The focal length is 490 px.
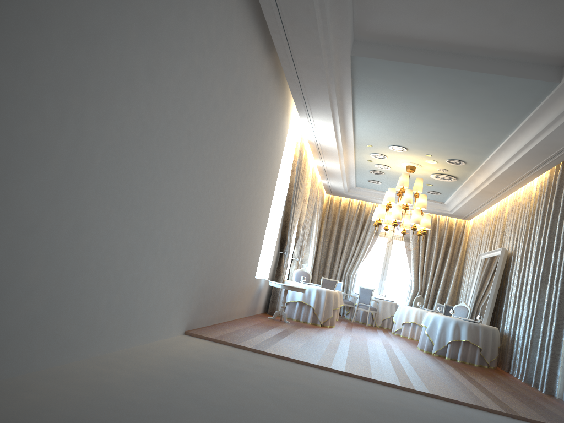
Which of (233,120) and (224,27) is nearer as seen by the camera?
(224,27)

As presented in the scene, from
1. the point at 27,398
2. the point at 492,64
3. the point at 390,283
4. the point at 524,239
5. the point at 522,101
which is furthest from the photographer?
the point at 390,283

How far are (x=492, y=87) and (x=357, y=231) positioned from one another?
33.5ft

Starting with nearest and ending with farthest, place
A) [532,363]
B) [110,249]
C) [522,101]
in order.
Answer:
[110,249]
[522,101]
[532,363]

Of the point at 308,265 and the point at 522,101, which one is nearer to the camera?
the point at 522,101

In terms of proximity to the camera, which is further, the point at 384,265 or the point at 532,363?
the point at 384,265

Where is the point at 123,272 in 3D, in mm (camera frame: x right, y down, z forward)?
(-1391, 533, 4275)

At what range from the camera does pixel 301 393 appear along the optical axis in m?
4.39

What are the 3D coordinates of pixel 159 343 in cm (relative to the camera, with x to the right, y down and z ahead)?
(-132, 142, 524)

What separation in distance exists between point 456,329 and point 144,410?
27.4ft

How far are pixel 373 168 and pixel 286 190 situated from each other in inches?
134

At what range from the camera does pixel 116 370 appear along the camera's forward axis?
381cm

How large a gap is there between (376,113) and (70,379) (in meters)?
7.45

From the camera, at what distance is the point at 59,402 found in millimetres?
2851

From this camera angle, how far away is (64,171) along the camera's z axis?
3220 mm

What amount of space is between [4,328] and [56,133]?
124 cm

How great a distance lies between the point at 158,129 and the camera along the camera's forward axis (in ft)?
14.5

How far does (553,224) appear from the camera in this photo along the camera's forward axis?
357 inches

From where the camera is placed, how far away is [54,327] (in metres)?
3.45

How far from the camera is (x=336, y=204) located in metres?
17.6

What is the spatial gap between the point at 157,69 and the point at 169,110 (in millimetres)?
460

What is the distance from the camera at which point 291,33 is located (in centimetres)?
644

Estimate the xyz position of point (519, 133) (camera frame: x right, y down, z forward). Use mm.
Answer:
(4192, -1384, 8615)
